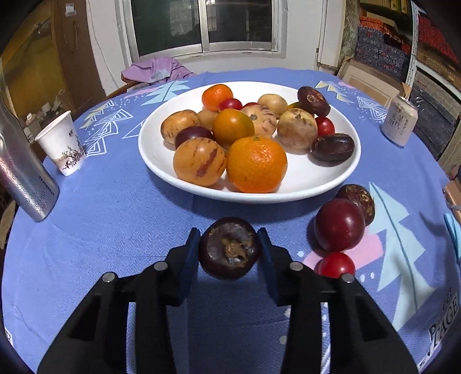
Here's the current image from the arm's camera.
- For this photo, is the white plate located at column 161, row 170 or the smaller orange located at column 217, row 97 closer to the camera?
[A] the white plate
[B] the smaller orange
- A
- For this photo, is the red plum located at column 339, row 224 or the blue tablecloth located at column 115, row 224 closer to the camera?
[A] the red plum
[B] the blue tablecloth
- A
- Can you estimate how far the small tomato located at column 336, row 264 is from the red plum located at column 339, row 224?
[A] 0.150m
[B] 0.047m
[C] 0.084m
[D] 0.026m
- D
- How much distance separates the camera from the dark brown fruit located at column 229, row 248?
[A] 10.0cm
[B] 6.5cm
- A
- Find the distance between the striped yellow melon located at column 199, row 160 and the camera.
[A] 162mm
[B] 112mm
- B
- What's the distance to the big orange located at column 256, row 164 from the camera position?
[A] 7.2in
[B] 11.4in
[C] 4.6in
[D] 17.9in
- C
